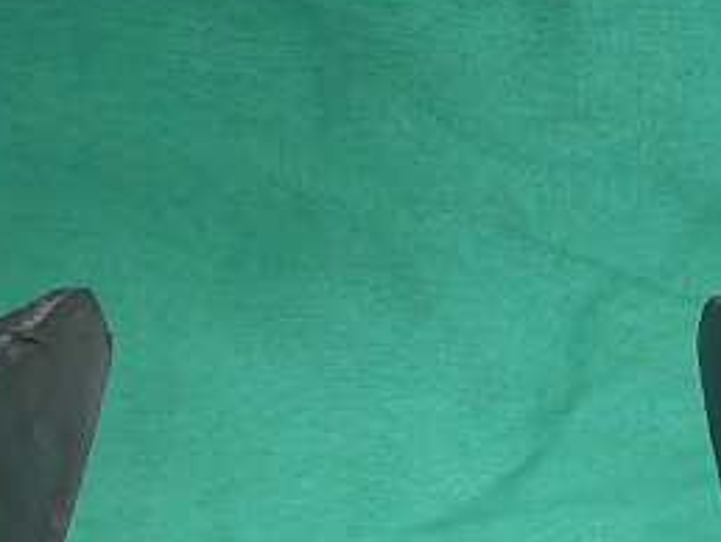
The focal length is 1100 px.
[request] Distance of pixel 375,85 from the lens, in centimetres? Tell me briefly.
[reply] Looking through the camera, pixel 375,85 is about 21.8 centimetres away.
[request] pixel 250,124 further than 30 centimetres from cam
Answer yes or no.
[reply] no
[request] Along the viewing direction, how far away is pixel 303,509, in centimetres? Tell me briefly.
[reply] Measured from the camera, pixel 303,509 is 26.7 centimetres away.
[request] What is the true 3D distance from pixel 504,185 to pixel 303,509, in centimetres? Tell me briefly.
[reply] Pixel 303,509 lies at a distance from pixel 504,185 of about 9.4 centimetres.
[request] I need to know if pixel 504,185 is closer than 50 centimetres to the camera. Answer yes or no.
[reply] yes
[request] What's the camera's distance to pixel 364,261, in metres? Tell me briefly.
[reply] Pixel 364,261 appears at a camera distance of 0.236 metres.
